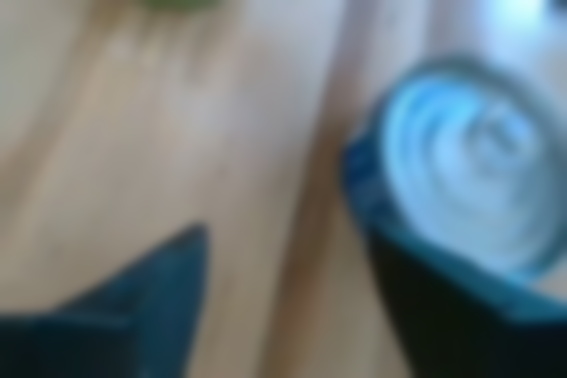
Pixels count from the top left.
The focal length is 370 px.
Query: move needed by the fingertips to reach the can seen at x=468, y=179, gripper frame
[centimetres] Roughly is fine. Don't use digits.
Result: Six centimetres to the right; one centimetre up; two centimetres forward
